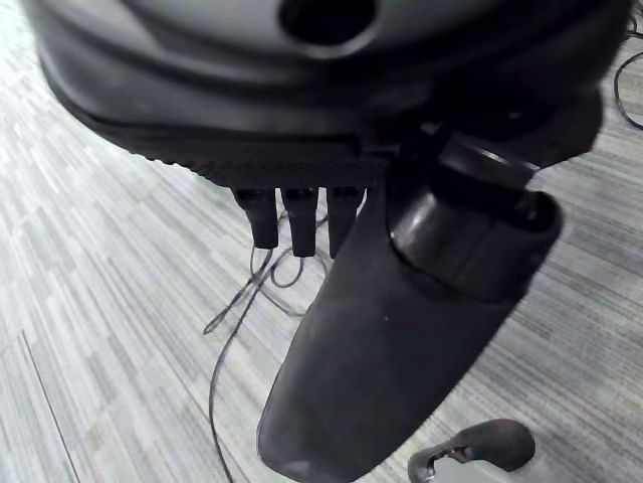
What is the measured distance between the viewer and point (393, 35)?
0.04 metres

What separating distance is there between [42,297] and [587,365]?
1.42m

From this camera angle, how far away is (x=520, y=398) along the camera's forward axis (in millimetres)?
452

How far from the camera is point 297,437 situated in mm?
91

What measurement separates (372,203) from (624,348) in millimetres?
570

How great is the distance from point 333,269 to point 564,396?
0.53 metres

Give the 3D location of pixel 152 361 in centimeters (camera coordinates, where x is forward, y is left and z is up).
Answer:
(73.5, 44.0, -26.0)

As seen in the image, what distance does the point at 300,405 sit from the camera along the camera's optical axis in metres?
0.09

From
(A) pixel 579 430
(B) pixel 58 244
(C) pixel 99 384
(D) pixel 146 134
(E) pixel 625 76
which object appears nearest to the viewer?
(D) pixel 146 134

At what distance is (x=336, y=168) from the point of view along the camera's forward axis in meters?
0.07

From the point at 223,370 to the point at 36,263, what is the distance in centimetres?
94.4

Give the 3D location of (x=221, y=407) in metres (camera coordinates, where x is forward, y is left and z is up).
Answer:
(0.627, 0.234, -0.314)

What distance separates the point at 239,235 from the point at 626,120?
843mm

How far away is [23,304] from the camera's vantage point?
3.308ft

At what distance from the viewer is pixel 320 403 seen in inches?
3.24

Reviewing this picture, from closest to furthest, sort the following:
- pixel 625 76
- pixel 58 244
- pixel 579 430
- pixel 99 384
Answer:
pixel 579 430 < pixel 625 76 < pixel 99 384 < pixel 58 244

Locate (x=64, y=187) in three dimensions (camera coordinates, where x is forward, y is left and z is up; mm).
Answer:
(1231, 1091, 263)

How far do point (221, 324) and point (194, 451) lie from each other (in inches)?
9.82

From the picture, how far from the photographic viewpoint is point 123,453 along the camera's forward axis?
0.66m

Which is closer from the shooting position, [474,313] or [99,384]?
[474,313]

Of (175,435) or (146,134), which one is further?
(175,435)

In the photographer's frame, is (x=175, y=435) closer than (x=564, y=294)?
No

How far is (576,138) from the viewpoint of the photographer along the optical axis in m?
0.06
